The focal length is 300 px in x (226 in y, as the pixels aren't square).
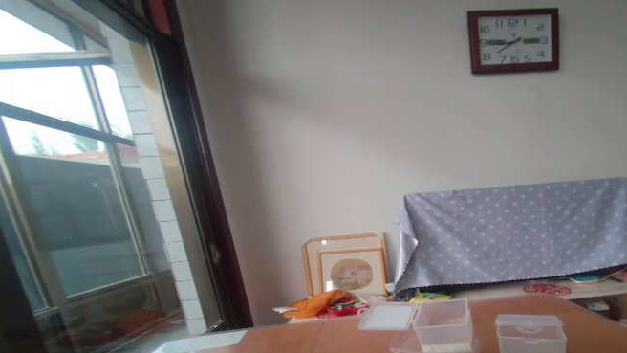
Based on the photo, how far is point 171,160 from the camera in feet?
5.822

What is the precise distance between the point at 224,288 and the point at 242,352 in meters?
0.985

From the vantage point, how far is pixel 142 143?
1860 millimetres

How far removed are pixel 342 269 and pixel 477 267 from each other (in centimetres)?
80.0

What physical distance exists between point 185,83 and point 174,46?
0.630ft

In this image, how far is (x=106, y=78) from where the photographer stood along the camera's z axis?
3.742m

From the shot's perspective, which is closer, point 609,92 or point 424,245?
point 424,245

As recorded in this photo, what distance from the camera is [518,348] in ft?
1.333

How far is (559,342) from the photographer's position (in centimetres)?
37.4

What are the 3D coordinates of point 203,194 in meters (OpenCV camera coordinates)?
(-0.517, 0.138, 1.742)

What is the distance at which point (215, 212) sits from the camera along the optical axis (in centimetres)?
173.6

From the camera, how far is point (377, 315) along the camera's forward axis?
54.8 cm

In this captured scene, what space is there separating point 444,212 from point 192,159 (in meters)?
1.259

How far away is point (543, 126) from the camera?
1.795 m

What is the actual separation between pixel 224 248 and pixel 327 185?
2.449ft

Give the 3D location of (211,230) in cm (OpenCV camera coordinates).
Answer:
(-50.7, 37.8, 172.9)

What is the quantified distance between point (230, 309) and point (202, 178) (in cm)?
92.2

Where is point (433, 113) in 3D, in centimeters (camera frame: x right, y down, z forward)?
(73.0, -51.2, 192.4)

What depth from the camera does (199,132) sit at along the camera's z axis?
184.6 cm
